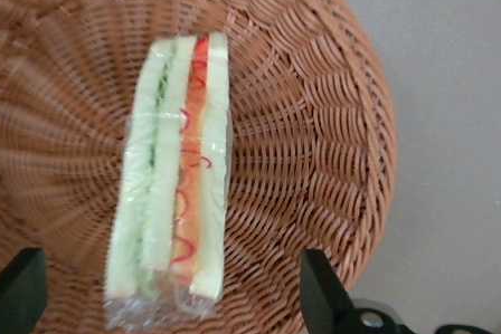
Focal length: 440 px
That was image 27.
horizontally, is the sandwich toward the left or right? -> Left
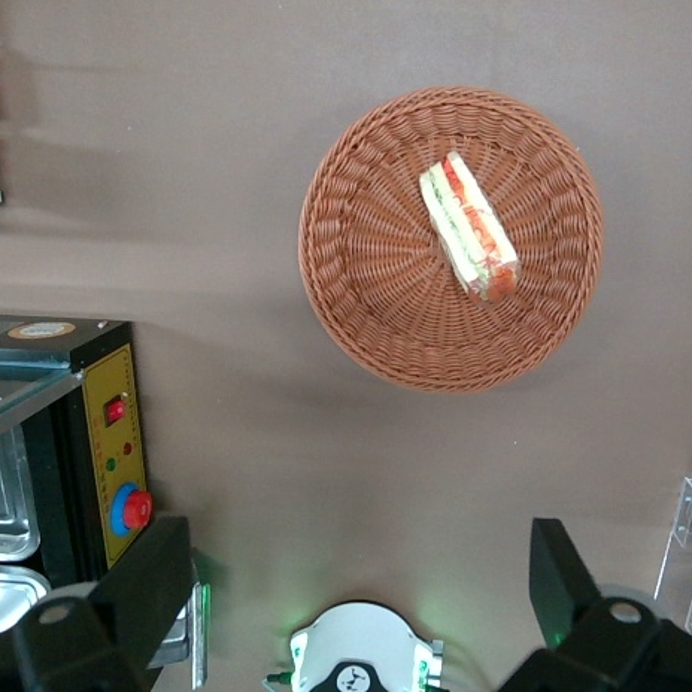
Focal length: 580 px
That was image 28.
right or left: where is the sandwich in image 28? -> Right
